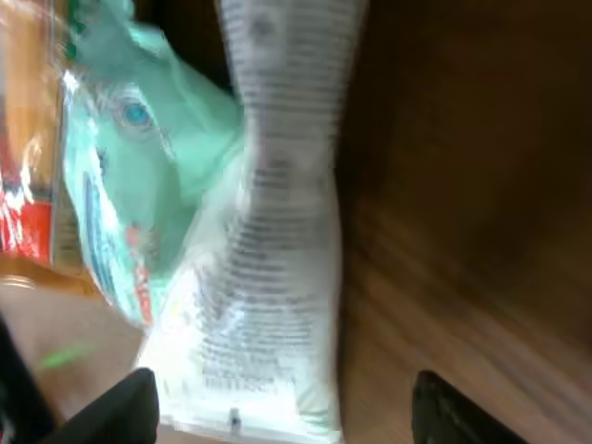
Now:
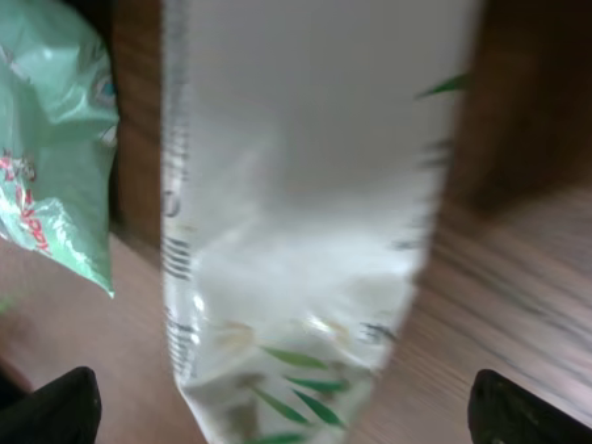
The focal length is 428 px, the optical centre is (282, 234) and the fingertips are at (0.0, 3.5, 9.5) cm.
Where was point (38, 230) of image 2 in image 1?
[147, 305]
